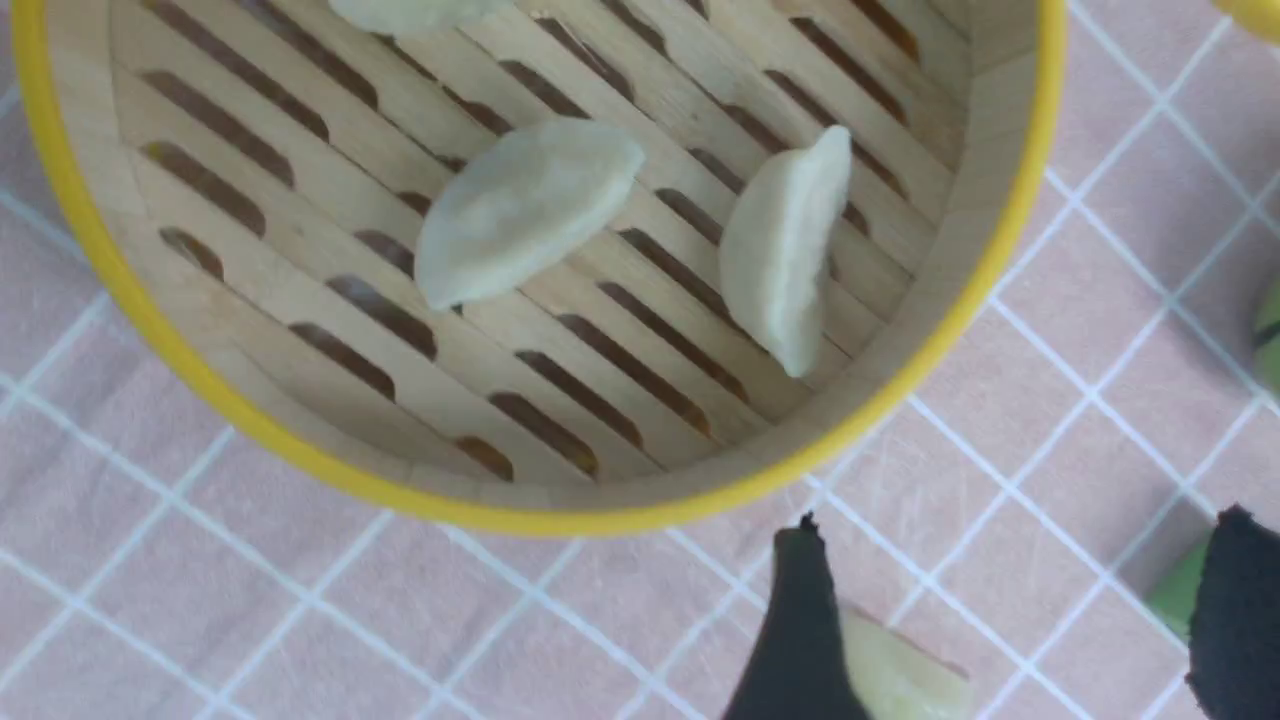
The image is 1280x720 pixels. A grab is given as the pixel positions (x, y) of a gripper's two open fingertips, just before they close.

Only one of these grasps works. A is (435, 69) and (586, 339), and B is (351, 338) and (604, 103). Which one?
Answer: A

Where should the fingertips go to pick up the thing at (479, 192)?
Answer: [[461, 103], [584, 296]]

